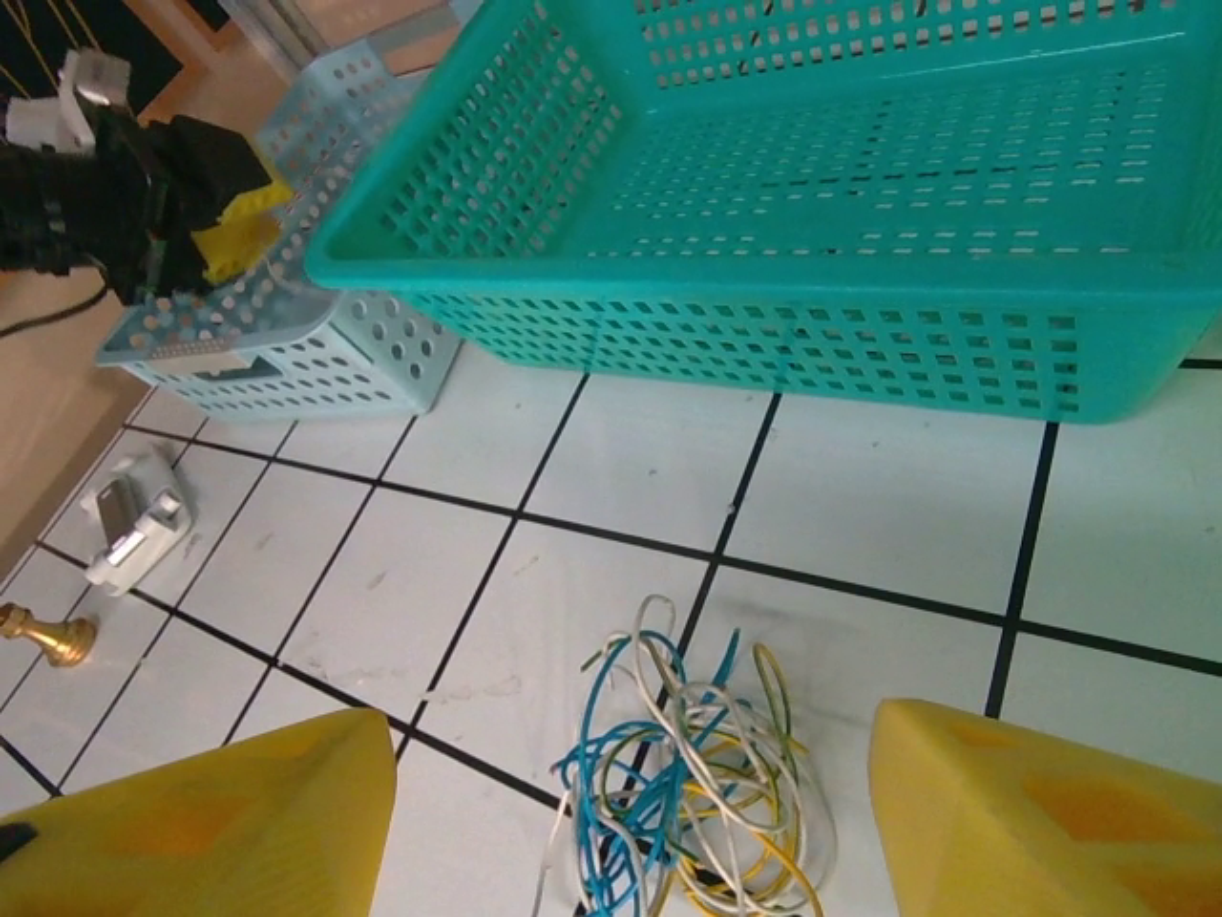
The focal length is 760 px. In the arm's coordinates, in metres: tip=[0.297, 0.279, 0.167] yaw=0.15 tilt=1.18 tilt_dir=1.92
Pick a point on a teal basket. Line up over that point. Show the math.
Teal basket: pixel (860, 191)
Going straight down, the gripper lands at: (874, 913)
Gap right in the image: about 0.060 m
Gap up in the image: about 0.283 m
Image right, in the arm's axes = (cos(yaw), sin(yaw)) = (cos(0.15), sin(0.15)) = (0.989, 0.149)
Image up, in the arm's axes = (-sin(yaw), cos(yaw)) = (-0.149, 0.989)
Move = gap right * image right + gap up * image up = 0.060 * (0.989, 0.149) + 0.283 * (-0.149, 0.989) = (0.017, 0.289) m
Goal = tip + move = (0.297, 0.279) + (0.017, 0.289) = (0.314, 0.568) m
Length of the move = sqrt(0.017^2 + 0.289^2) = 0.289 m
Already lined up (within 0.02 m)? 0.289 >= 0.02, so no
